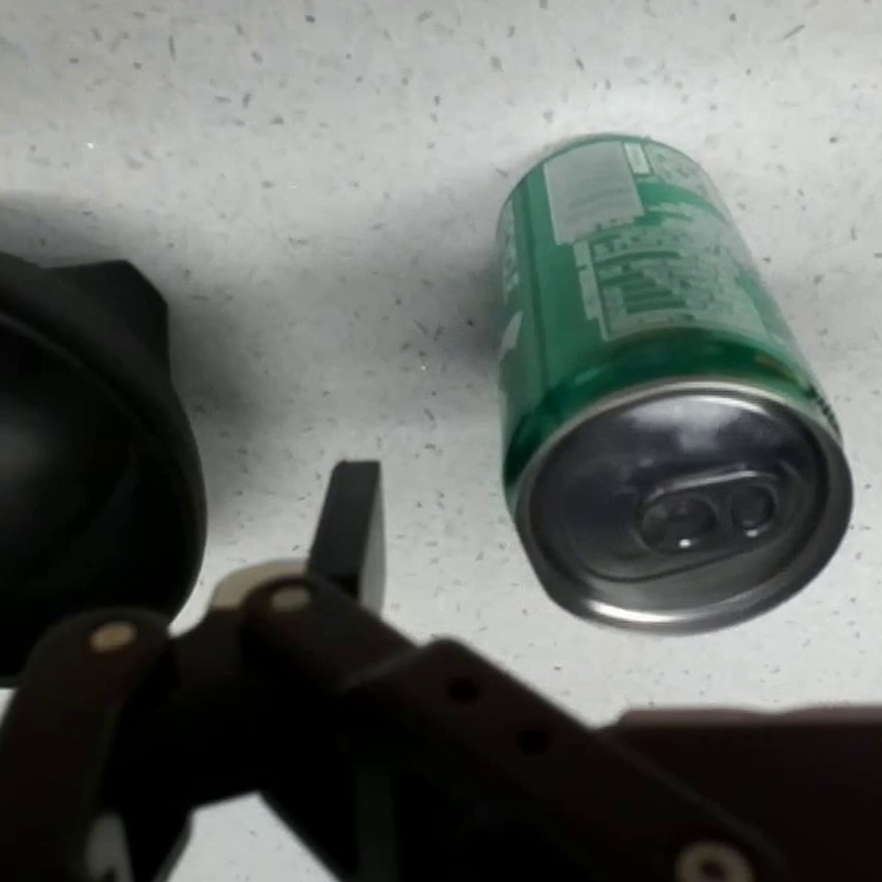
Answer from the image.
What would you say the width of the metal lid is?
Answer: 53 mm, roughly.
